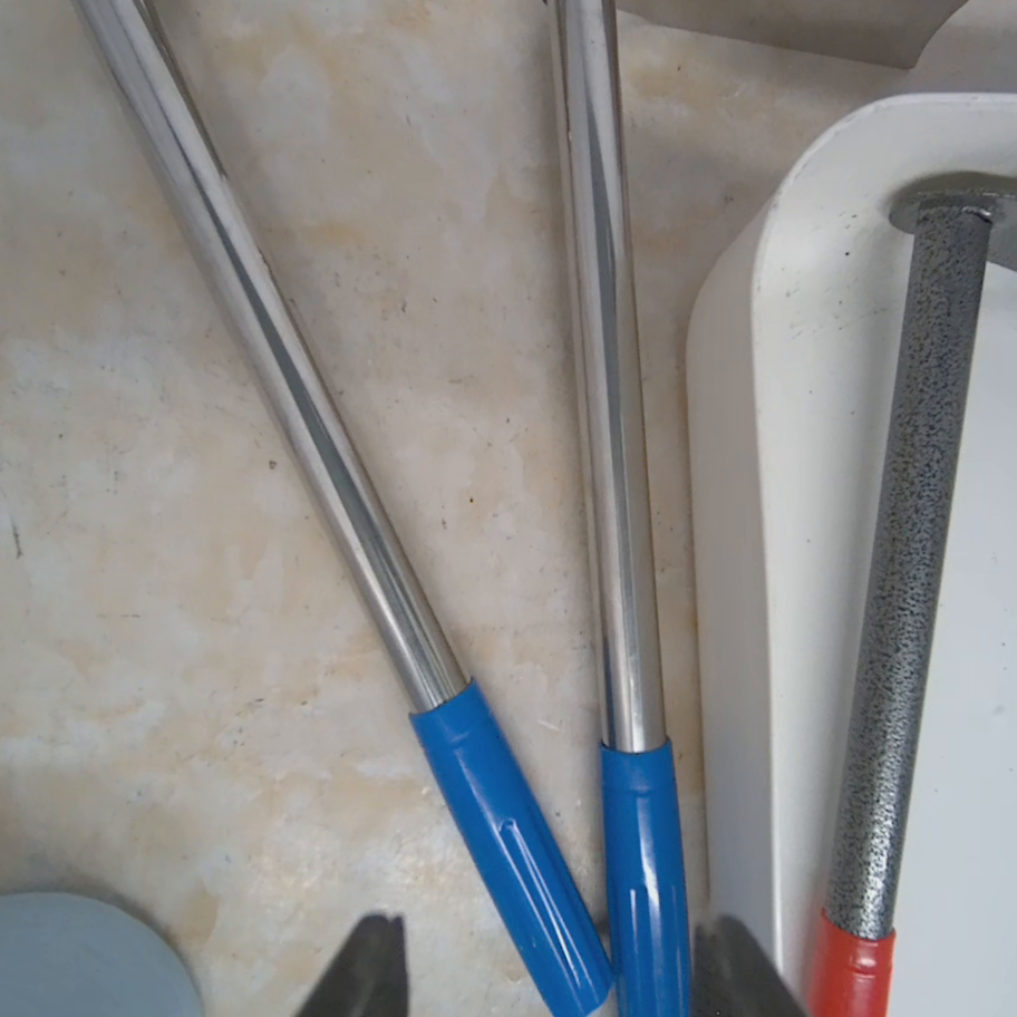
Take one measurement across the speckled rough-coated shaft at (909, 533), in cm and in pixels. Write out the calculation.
Real size ≈ 21.4 cm
Edges: (853, 934), (957, 202)
Apparent size = √((957 - 853)² + (934 - 202)²) = 739 px
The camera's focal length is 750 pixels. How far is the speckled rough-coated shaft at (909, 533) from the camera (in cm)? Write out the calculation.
Depth = focal length × real size / apparent size = 750 × 21.4 / 739 = 21.7 cm
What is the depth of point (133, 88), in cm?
21.6
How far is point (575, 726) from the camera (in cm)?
26.6
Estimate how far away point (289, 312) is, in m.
0.227
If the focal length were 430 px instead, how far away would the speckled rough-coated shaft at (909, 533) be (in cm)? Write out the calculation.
Depth = focal length × real size / apparent size = 430 × 21.4 / 739 = 12.5 cm
